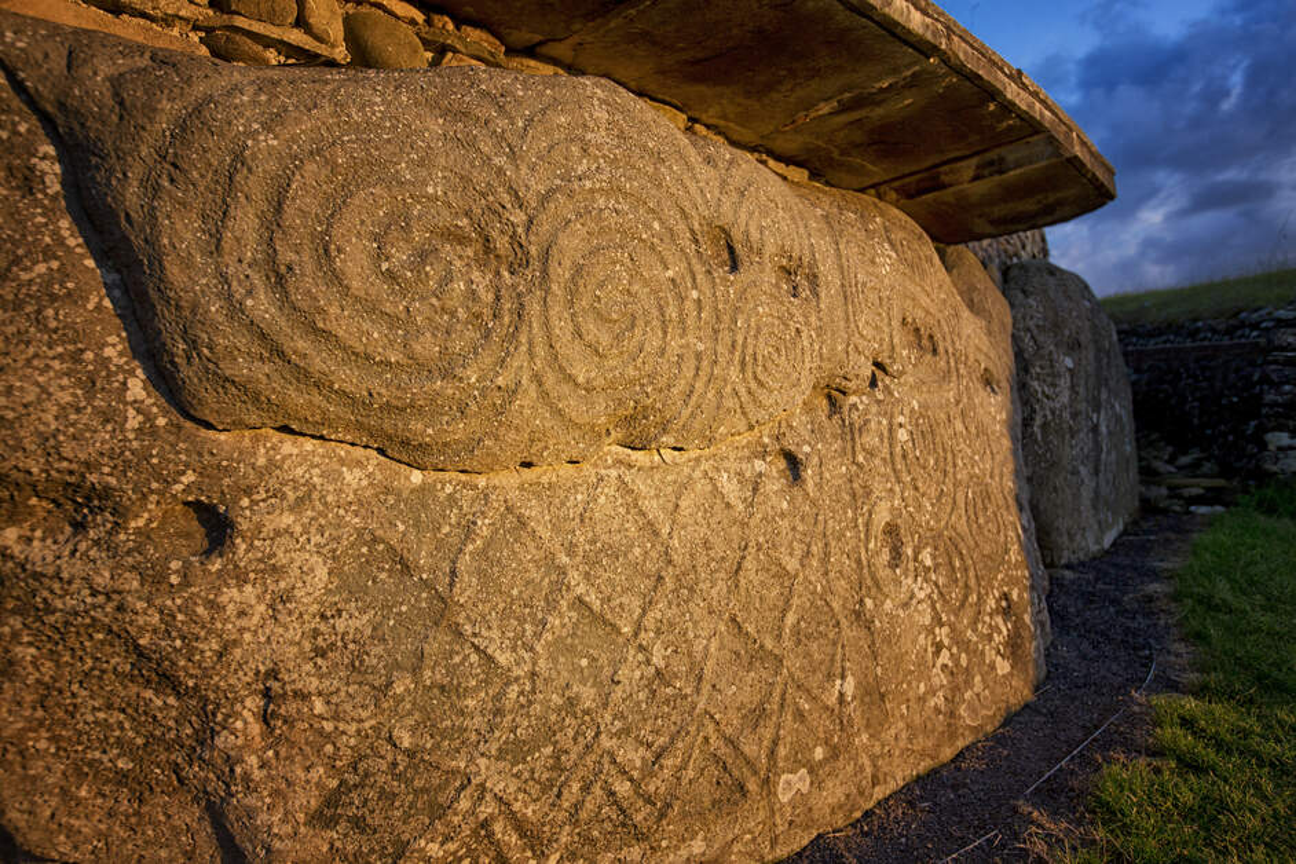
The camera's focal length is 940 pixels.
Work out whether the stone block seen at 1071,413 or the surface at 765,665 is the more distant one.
the stone block seen at 1071,413
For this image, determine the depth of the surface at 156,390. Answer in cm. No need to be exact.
~146 cm
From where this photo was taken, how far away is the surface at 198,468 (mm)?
~1473 mm
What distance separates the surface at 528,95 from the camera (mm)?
~1722 mm
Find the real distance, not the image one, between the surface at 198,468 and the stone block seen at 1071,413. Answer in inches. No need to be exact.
~136 in
